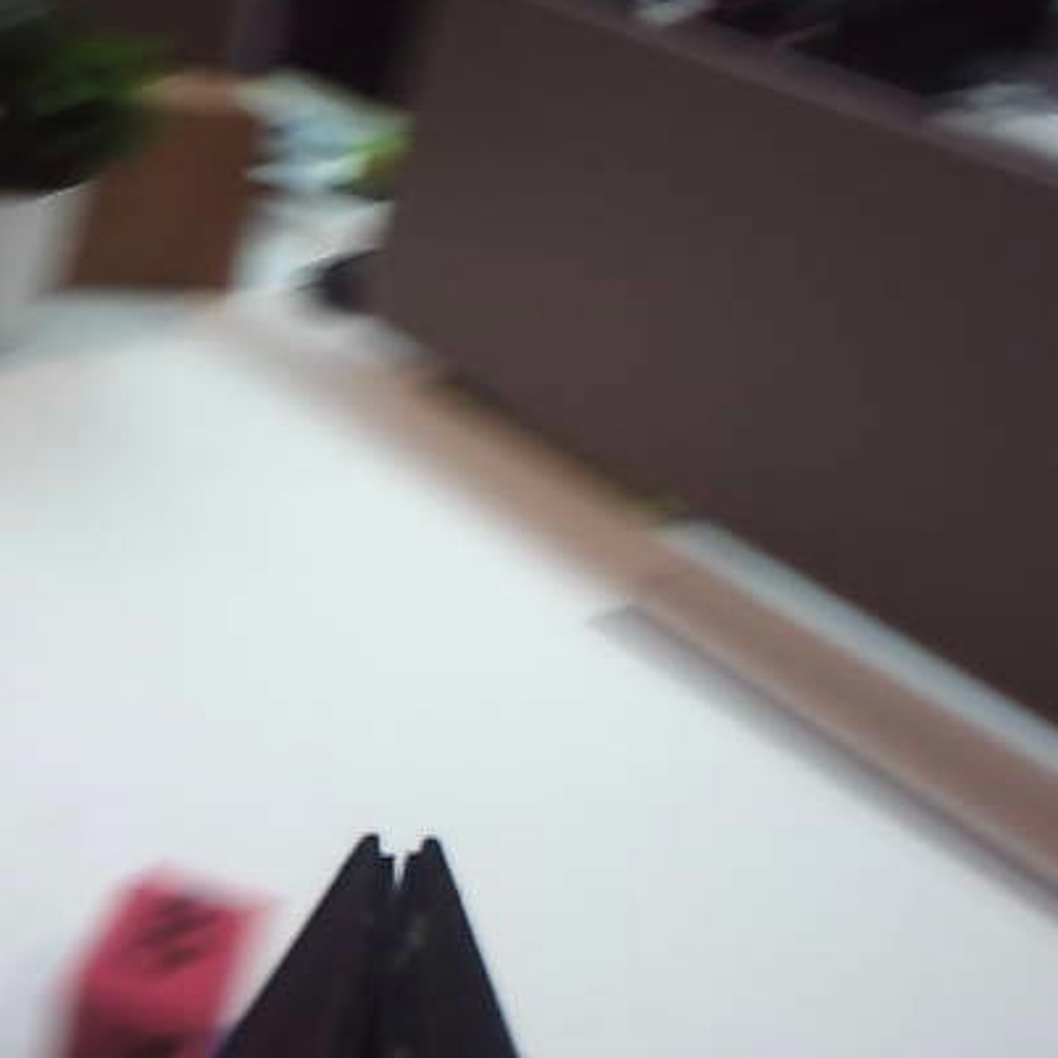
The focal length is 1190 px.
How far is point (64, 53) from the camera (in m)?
0.844
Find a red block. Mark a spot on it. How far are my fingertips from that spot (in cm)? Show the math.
Where the fingertips would meet: at (403, 888), depth ≈ 9.6 cm
Red block: at (151, 990), depth ≈ 38.6 cm
Forward = object depth − fingertip depth = 38.6 − 9.6 = 29.0 cm
Right of the fingertips ≈ -10.8 cm
Down from the fingertips ≈ 14.5 cm
Total distance = √(forward² + right² + down²) = √(29.0² + (-10.8)² + 14.5²) = 34.2 cm
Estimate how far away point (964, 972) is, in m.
0.603
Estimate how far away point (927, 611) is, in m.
0.791
